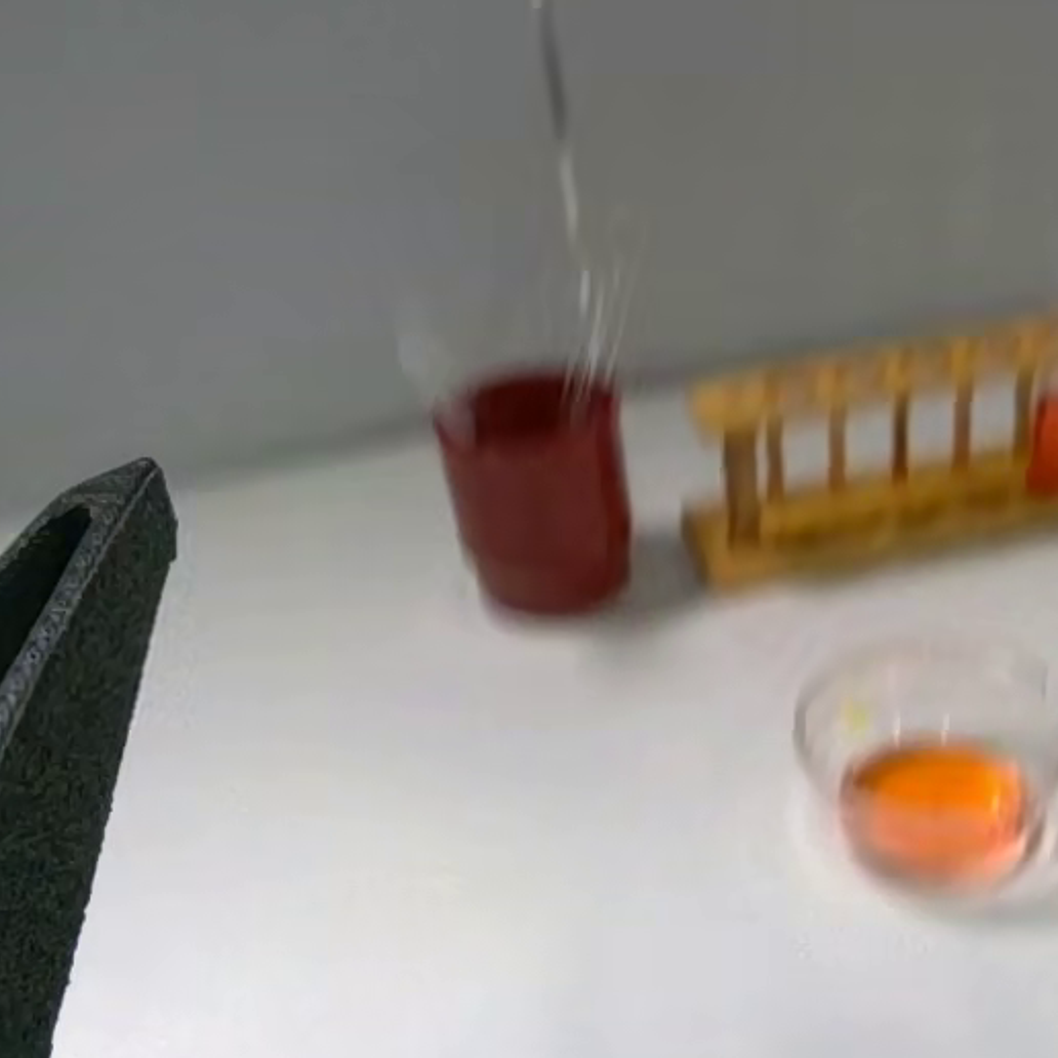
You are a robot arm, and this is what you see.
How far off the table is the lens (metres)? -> 0.328 meters
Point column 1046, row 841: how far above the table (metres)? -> 0.000 meters
